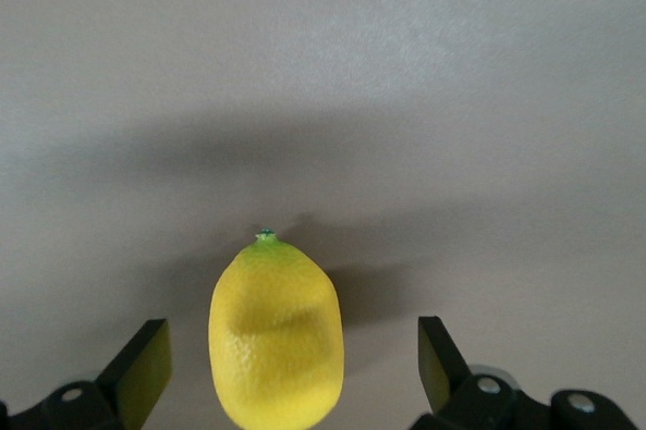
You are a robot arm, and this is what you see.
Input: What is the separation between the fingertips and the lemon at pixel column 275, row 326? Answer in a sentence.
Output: The Euclidean distance from the gripper fingertips to the lemon at pixel column 275, row 326 is 0.008 meters.
